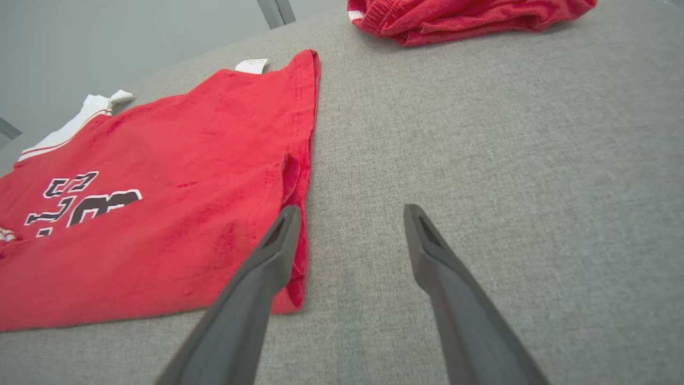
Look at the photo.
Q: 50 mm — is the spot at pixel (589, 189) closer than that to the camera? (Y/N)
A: N
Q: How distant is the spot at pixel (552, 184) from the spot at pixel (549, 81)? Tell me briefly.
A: I'd say 80 mm.
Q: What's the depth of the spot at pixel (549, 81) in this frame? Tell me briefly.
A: I'd estimate 163 mm.
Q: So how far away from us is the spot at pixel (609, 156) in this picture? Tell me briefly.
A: It's 127 mm away.
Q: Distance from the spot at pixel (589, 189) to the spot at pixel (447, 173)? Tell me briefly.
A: approx 65 mm
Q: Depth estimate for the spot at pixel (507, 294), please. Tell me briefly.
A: That's 109 mm.
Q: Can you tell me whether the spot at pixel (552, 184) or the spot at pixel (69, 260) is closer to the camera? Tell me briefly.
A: Should be the spot at pixel (552, 184).
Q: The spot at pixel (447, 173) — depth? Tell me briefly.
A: That's 145 mm.
